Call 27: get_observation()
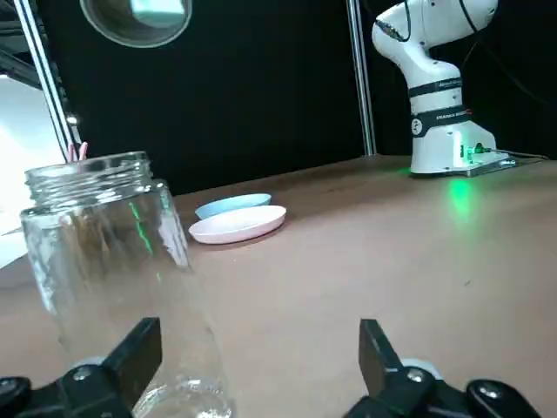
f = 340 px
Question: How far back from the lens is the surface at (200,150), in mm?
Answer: 1288

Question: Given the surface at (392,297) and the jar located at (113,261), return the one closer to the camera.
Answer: jar located at (113,261)

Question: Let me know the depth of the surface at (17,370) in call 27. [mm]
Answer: 302

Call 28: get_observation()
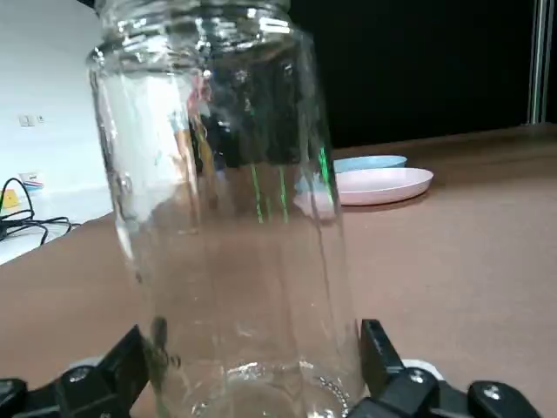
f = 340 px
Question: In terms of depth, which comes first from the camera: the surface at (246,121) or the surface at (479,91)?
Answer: surface at (246,121)

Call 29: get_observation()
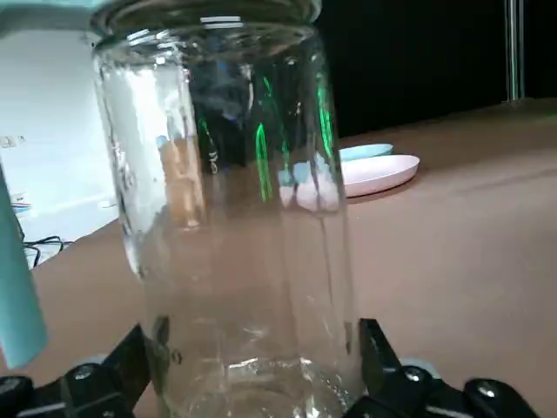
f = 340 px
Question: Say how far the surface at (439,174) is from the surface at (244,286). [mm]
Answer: 437

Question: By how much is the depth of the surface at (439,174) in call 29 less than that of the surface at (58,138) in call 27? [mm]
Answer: 685

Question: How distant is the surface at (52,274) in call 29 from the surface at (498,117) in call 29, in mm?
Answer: 1011

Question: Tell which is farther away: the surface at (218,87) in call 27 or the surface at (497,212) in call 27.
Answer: surface at (218,87) in call 27

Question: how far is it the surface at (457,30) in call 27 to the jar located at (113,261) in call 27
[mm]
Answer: 808

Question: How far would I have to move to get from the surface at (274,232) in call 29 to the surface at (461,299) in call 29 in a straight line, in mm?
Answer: 144

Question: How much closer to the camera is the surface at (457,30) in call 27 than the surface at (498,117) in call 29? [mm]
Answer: 167

